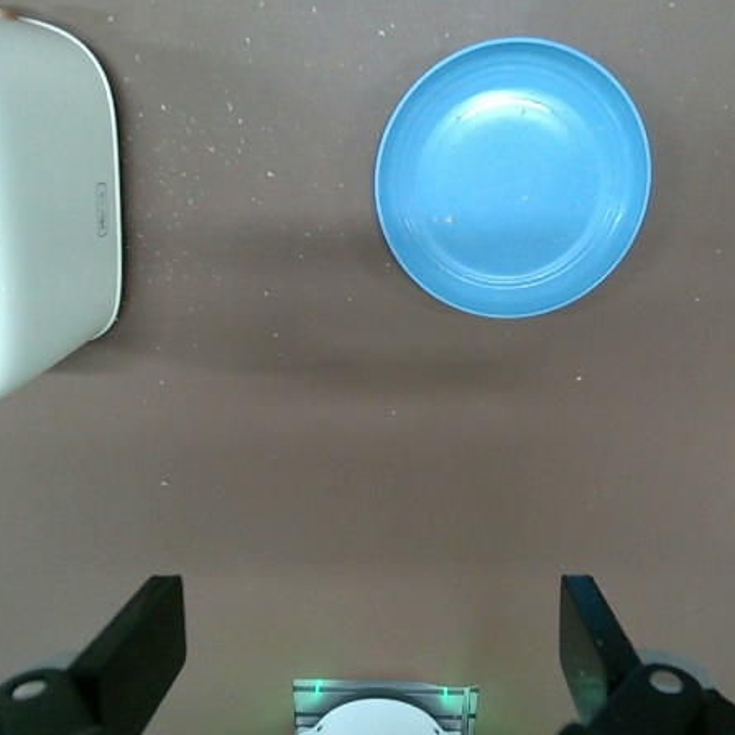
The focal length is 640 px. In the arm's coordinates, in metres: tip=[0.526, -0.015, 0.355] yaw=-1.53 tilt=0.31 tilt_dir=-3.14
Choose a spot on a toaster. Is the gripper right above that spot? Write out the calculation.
Toaster: at (2, 168)
Where the gripper would land: (405, 255)
Gap right in the picture ≈ -0.209 m
Gap up in the picture ≈ 0.085 m
Picture right, in the arm's axes = (cos(yaw), sin(yaw)) = (cos(-1.53), sin(-1.53)) = (0.041, -0.999)
Picture up, in the arm's axes = (-sin(yaw), cos(yaw)) = (0.999, 0.041)
Move = gap right × picture right + gap up × picture up = -0.209 × (0.041, -0.999) + 0.085 × (0.999, 0.041) = (0.076, 0.212) m
Goal = tip + move = (0.526, -0.015) + (0.076, 0.212) = (0.602, 0.197) m
Length of the move = √(0.076² + 0.212²) = 0.225 m
Lined up (within 0.02 m)? 0.225 ≥ 0.02, so no
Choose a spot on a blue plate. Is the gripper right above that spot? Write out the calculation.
Blue plate: at (513, 163)
Where the gripper would land: (405, 255)
Gap right in the picture ≈ 0.082 m
Gap up in the picture ≈ 0.064 m
Picture right, in the arm's axes = (cos(yaw), sin(yaw)) = (cos(-1.53), sin(-1.53)) = (0.041, -0.999)
Picture up, in the arm's axes = (-sin(yaw), cos(yaw)) = (0.999, 0.041)
Move = gap right × picture right + gap up × picture up = 0.082 × (0.041, -0.999) + 0.064 × (0.999, 0.041) = (0.067, -0.079) m
Goal = tip + move = (0.526, -0.015) + (0.067, -0.079) = (0.593, -0.094) m
Length of the move = √(0.067² + (-0.079)²) = 0.104 m
Lined up (within 0.02 m)? 0.104 ≥ 0.02, so no
